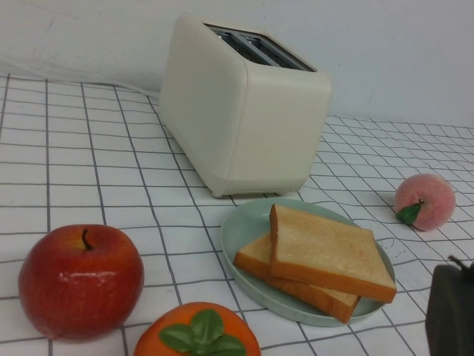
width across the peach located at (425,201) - 76 millimeters.
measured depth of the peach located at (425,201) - 572 millimeters.
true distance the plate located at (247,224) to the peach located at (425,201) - 235 millimeters.
